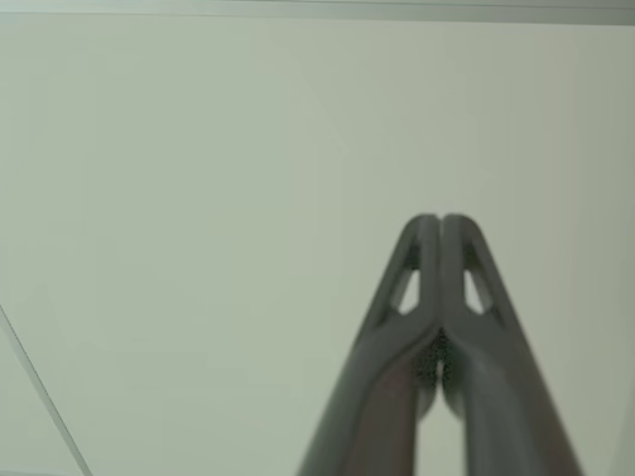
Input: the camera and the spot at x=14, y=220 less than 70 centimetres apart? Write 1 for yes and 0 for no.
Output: 0
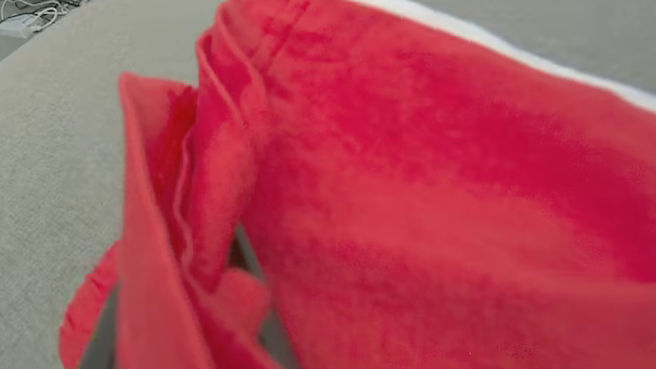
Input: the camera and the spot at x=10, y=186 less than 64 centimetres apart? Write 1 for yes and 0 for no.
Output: 1
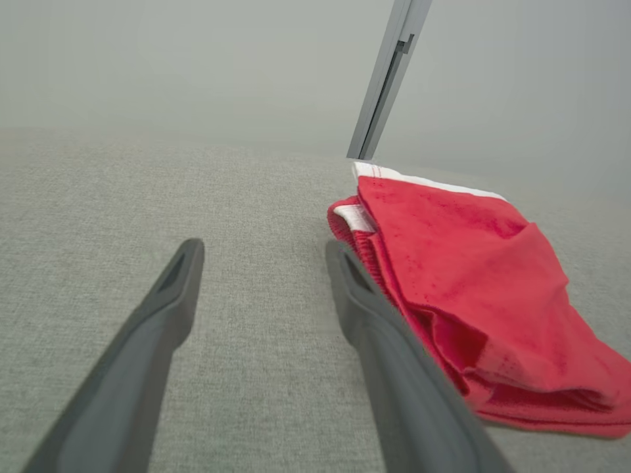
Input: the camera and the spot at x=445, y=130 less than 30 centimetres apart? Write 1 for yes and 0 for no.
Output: 0
